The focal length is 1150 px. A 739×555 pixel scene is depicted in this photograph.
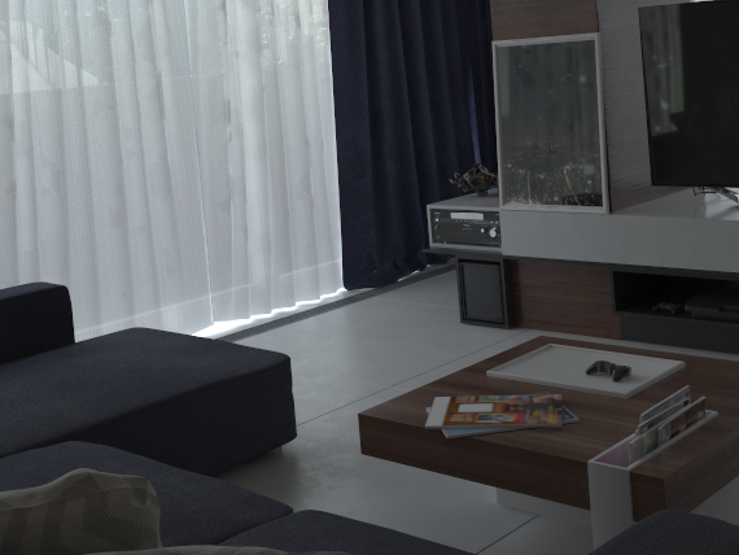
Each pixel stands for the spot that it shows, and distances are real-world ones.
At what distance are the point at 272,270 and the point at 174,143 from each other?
86cm

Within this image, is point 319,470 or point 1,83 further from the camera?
point 1,83

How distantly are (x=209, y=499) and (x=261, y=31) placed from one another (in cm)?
320

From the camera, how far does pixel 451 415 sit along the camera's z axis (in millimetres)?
2749

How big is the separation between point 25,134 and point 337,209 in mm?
1857

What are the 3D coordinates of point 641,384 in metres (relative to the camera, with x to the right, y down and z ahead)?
(0.66, 0.25, 2.88)

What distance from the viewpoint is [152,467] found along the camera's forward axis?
8.95 ft

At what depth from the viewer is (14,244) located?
4.41 metres

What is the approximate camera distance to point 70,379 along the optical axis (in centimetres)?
340

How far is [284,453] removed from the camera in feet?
12.0

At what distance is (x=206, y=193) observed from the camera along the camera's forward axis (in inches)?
203

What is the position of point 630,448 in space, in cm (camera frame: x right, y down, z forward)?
(53, 34, 243)

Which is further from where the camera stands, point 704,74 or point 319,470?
point 704,74

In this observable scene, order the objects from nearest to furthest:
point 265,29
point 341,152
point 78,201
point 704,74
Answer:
point 704,74, point 78,201, point 265,29, point 341,152

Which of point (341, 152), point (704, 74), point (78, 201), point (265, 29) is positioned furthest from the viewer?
point (341, 152)

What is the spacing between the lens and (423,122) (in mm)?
6187

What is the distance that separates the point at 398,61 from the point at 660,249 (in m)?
2.14

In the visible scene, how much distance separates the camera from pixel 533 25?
4557 millimetres

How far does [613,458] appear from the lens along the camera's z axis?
2497mm

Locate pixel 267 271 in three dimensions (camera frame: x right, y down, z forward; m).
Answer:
(-0.48, -0.03, 5.44)

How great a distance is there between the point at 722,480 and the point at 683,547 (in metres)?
0.93

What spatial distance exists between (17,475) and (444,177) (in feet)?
13.3
